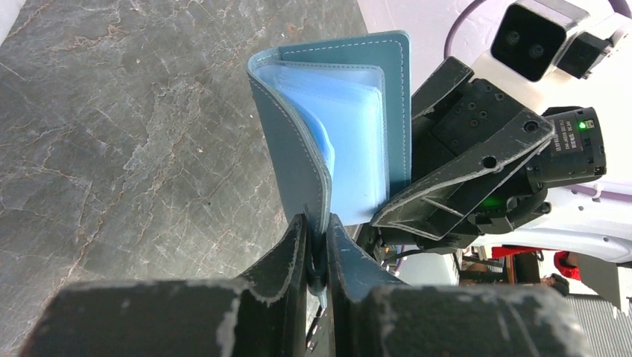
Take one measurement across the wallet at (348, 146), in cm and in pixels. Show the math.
Real size: about 9.7 cm
Edge pixels: (325, 41), (365, 222)
Size in the image = sqrt((365 - 325)^2 + (222 - 41)^2) = 185 px
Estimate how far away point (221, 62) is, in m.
0.287
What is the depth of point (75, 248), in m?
0.179
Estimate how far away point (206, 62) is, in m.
0.273
